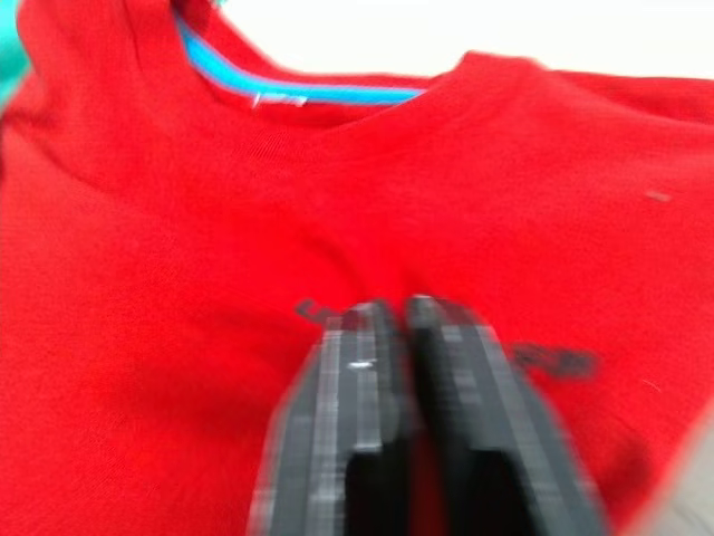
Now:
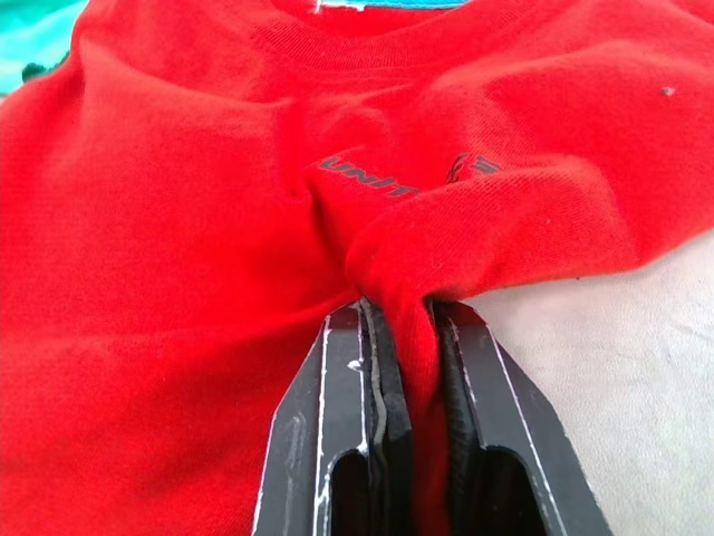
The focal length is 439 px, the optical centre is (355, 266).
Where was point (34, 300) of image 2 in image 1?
out of view
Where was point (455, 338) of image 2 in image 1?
on the gripper
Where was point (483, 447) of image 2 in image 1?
on the gripper
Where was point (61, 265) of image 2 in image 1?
out of view
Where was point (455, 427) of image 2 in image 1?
on the gripper
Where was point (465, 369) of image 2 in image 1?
on the gripper
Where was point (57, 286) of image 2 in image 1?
out of view
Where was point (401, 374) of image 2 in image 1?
on the gripper
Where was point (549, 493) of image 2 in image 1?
on the gripper
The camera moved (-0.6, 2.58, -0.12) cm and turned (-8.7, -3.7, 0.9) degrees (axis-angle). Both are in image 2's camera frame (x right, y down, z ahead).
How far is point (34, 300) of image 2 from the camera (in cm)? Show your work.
Match in image 1: out of view, so can't triangulate
Depth ≈ 10.8 cm
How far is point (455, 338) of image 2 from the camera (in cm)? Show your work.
Match in image 1: it moves with the camera, so can't triangulate
Depth ≈ 7.0 cm
